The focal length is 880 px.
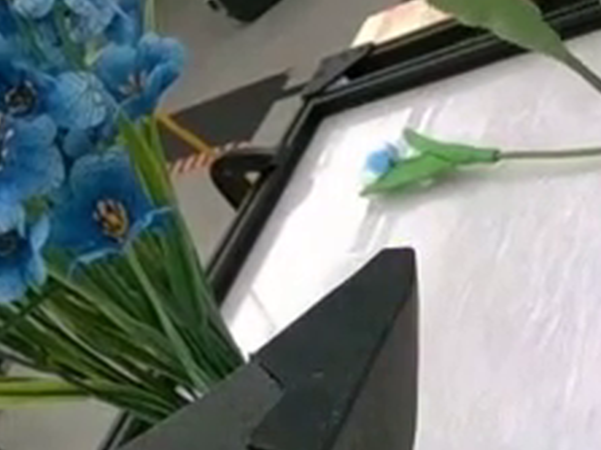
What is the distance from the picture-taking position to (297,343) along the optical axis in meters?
0.080

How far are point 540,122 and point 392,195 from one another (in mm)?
121

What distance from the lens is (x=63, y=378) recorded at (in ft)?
1.036

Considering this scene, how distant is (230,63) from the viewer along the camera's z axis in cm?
383.6

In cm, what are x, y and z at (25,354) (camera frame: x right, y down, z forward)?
(-8.5, 4.0, 29.8)

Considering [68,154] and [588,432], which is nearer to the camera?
[68,154]

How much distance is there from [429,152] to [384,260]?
528mm

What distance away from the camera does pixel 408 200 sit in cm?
62.0

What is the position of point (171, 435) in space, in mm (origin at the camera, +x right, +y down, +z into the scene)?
(-9, 15, 67)

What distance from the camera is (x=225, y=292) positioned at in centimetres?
68.2

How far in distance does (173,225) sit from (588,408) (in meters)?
0.231

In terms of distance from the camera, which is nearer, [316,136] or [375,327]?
[375,327]

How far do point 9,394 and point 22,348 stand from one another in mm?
14

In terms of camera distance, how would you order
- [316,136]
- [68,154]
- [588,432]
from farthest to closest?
[316,136]
[588,432]
[68,154]

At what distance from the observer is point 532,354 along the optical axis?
17.51 inches

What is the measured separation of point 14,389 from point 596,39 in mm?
481

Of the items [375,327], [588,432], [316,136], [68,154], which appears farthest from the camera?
[316,136]

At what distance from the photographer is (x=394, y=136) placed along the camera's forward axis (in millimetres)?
696

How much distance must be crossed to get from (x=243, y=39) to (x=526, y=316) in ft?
11.807

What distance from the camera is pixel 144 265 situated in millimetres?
269

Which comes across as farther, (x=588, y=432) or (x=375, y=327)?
(x=588, y=432)

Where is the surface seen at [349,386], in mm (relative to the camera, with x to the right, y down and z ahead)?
(4, 13, 72)

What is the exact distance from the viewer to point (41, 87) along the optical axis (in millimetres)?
208
